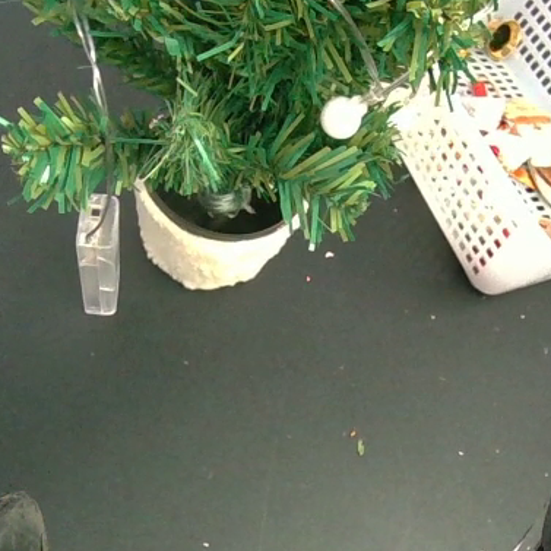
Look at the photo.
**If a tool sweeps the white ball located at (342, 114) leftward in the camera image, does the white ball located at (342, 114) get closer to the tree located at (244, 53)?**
yes

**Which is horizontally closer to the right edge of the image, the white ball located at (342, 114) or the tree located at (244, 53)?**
the white ball

